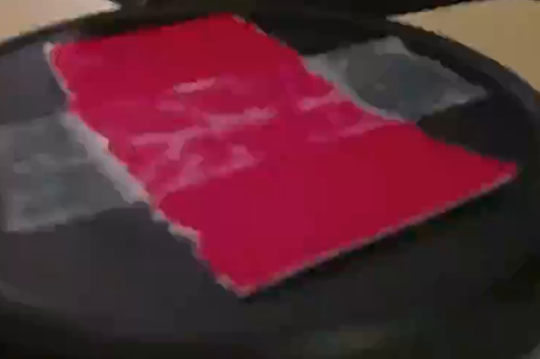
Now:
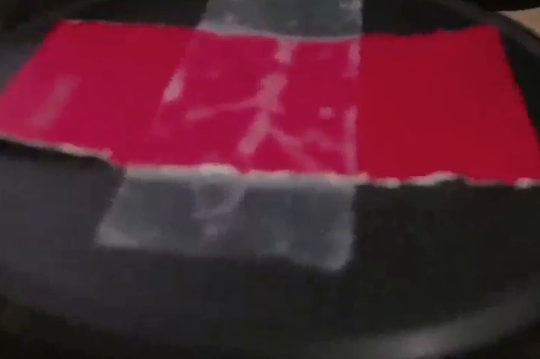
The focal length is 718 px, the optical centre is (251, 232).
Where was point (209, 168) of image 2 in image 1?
moved
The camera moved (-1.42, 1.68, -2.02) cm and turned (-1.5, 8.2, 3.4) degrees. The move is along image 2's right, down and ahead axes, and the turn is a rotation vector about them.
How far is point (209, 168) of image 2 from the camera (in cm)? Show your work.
Match in image 1: it moved, so can't triangulate
Depth by eye ≈ 6.6 cm
